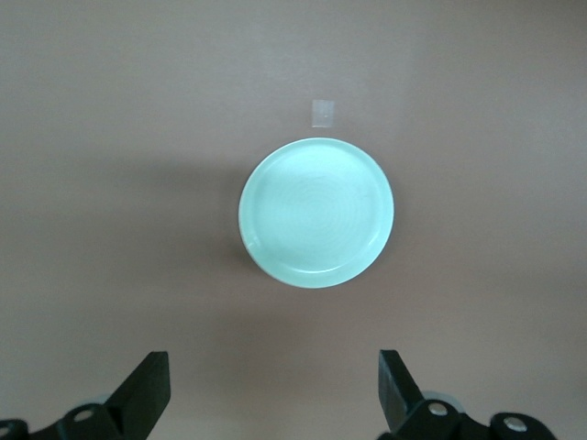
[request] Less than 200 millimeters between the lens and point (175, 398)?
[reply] no
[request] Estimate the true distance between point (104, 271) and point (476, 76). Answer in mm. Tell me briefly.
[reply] About 499 millimeters, straight-line.
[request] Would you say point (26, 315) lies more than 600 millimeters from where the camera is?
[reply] no
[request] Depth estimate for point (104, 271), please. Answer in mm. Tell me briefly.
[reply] Estimated at 430 millimeters.
